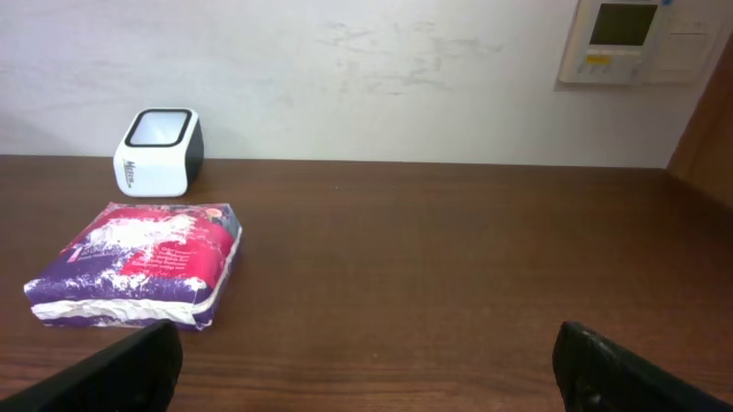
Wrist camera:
- Width of the packet @ (139, 266) please. (in inches) Format: JSON
- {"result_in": 5.4}
- Give an estimate of the distance between the table @ (458, 263) and the scanner @ (158, 151). (in inches) Format: JSON
- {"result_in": 15.5}
- Depth check: which is nearer the camera, the scanner @ (158, 151) or the table @ (458, 263)? Format: JSON
- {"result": "table"}
